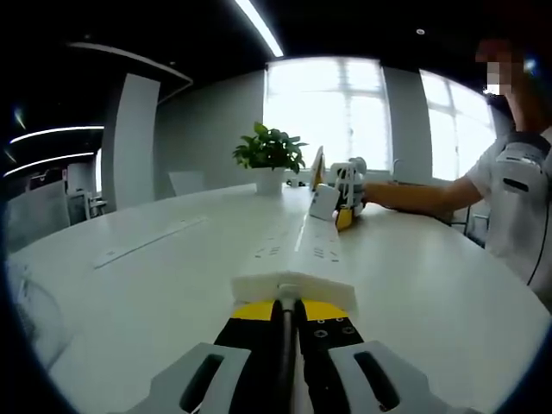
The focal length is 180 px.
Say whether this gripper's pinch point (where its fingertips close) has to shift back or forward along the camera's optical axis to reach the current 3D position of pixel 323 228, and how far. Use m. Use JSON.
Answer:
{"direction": "forward", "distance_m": 0.111}

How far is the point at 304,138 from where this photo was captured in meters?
2.31

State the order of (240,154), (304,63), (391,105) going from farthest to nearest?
(304,63), (391,105), (240,154)

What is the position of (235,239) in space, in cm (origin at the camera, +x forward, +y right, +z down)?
(27.9, -7.5, 3.7)

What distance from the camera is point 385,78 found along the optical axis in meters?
1.72

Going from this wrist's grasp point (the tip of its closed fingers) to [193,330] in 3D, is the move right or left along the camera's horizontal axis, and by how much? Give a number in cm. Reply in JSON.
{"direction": "left", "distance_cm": 6.0}

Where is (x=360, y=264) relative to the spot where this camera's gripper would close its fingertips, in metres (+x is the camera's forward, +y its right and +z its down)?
(0.067, 0.090, 0.005)

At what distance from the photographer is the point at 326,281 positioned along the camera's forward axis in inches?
4.26

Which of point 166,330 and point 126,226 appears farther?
point 126,226

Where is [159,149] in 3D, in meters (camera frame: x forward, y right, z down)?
(2.797, -2.396, -1.283)

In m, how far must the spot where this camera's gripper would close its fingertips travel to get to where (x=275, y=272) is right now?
0.02

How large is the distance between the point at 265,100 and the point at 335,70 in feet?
3.76

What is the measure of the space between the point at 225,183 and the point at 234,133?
0.75 metres

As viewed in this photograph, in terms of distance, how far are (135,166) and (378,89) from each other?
11.558ft

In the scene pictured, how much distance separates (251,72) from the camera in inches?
84.27

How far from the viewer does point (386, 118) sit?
1.93 meters

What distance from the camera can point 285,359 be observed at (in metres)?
0.07

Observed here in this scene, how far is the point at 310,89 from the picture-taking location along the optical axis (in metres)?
2.12

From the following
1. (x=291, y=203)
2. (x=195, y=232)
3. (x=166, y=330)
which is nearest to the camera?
(x=166, y=330)

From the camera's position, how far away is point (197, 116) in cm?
247.5

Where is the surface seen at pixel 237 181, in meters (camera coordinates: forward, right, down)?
(2.538, -0.655, -0.489)

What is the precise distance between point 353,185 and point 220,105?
2826 millimetres

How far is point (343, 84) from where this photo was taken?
1971 millimetres

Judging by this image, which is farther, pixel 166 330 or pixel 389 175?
pixel 389 175

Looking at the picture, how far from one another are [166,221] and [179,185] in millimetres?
949

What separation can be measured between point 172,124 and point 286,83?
84.72 inches

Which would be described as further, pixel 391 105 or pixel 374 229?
pixel 391 105
